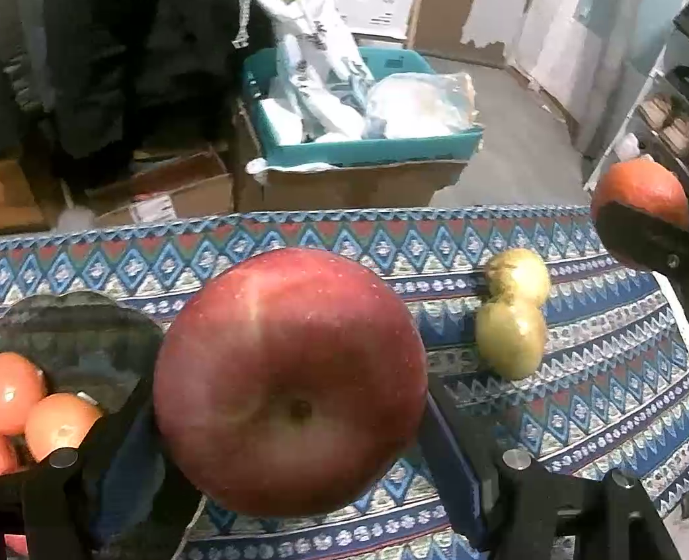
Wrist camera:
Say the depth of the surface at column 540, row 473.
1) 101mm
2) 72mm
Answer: 2
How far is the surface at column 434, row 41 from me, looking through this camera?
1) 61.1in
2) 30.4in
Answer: 1
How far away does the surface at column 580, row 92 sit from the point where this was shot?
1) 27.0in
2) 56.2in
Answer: 2
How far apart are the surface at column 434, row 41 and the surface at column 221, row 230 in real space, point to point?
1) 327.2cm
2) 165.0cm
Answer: 2
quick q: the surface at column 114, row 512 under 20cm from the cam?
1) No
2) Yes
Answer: 2
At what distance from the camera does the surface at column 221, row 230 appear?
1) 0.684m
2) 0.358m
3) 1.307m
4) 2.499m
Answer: 2
